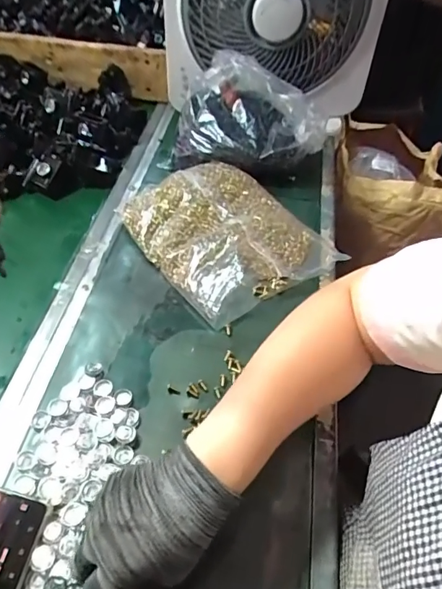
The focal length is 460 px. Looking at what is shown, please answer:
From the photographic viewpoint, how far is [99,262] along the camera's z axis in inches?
22.13

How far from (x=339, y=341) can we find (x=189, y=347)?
0.179m

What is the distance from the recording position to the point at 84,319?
0.496 meters

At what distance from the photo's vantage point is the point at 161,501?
0.307m

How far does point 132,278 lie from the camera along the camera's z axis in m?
0.559

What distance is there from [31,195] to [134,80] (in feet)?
1.028

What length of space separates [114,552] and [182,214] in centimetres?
40.4

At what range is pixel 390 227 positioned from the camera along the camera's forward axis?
76.7cm

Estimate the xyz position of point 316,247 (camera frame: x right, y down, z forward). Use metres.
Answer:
(0.126, -0.061, 0.599)

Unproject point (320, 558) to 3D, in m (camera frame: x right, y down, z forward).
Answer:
(0.079, 0.210, 0.362)

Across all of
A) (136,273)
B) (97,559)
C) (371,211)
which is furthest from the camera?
(371,211)

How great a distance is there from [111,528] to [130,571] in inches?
1.14

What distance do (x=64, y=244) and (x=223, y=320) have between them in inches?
9.68

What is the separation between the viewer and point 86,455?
405mm

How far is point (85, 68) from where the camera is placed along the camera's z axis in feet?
2.725

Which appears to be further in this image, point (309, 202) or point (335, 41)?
point (335, 41)

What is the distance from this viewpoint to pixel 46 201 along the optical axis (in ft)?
2.176

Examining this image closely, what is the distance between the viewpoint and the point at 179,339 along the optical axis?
0.499 metres

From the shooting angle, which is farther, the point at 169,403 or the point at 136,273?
the point at 136,273

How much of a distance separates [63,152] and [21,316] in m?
0.274

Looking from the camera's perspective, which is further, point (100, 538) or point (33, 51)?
point (33, 51)

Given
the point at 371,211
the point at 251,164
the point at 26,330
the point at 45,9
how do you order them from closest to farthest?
the point at 26,330, the point at 251,164, the point at 371,211, the point at 45,9

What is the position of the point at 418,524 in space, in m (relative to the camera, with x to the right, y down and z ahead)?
(0.102, 0.118, 0.234)
